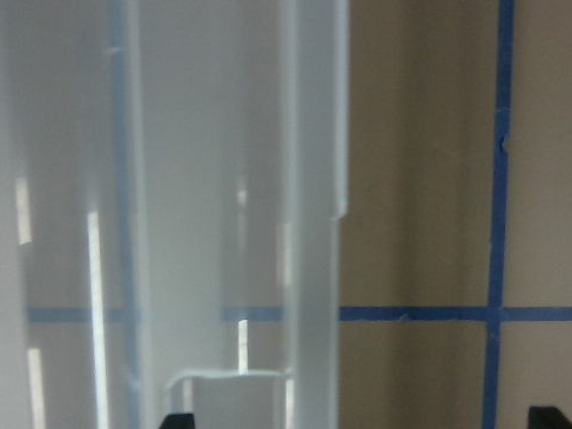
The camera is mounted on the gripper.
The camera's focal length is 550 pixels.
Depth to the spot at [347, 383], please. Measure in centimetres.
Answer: Close to 36.8 centimetres.
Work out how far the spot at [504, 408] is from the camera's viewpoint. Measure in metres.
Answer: The spot at [504, 408] sits about 0.368 metres away.
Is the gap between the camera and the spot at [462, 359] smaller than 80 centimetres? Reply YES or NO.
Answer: YES
